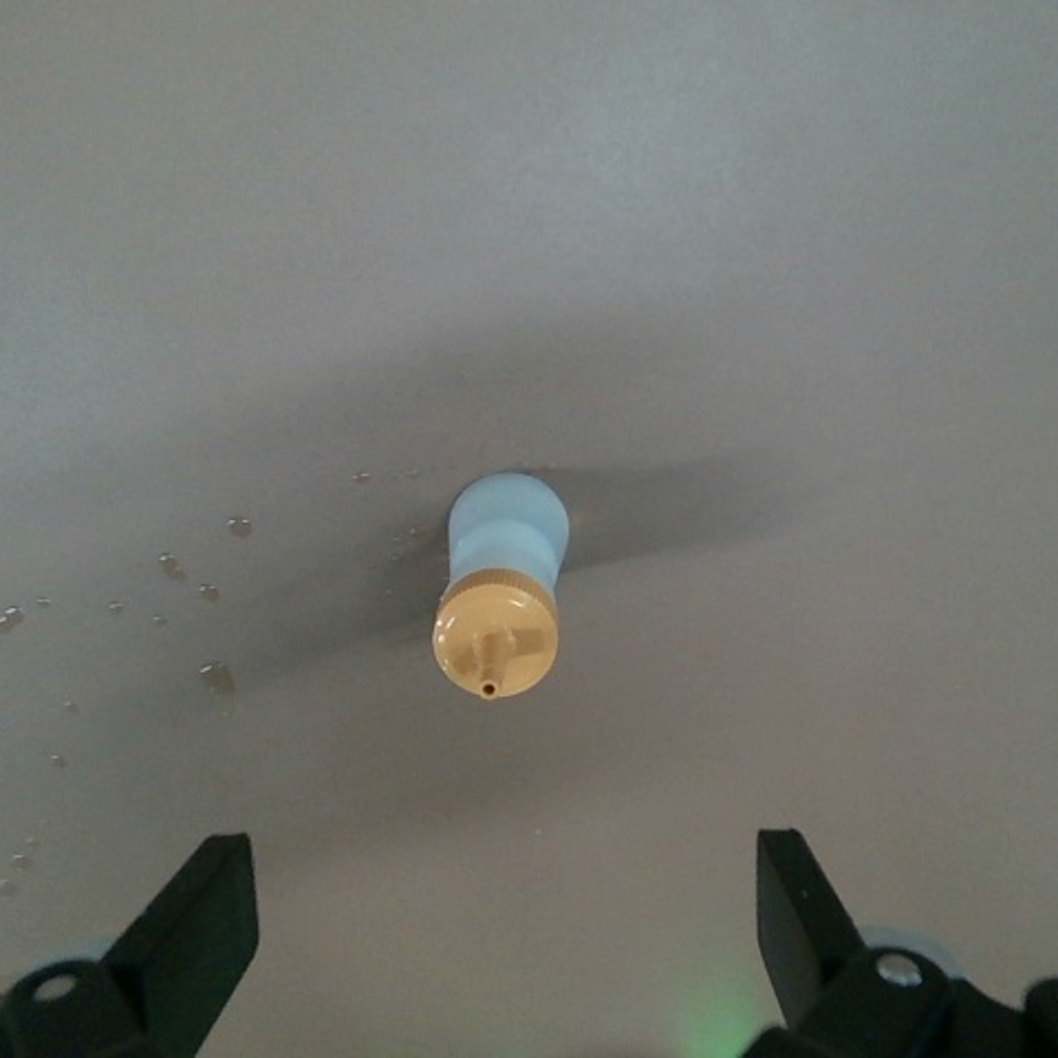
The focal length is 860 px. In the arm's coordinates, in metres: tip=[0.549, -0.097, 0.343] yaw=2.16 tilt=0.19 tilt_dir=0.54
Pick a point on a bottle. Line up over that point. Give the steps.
Bottle: at (501, 580)
Where the gripper would land: (545, 451)
Error right in the image ≈ -0.016 m
Error up in the image ≈ -0.023 m
Image right, in the arm's axes = (cos(yaw), sin(yaw)) = (cos(2.16), sin(2.16)) = (-0.556, 0.831)
Image up, in the arm's axes = (-sin(yaw), cos(yaw)) = (-0.831, -0.556)
Move = error right · image right + error up · image up = -0.016 · (-0.556, 0.831) + (-0.023) · (-0.831, -0.556) = (0.028, -0.001) m
New position = tip + move = (0.549, -0.097) + (0.028, -0.001) = (0.577, -0.098) m
Length of the move = √(0.028² + (-0.001)²) = 0.028 m
Lined up before the move (within 0.02 m)? 0.028 ≥ 0.02, so no
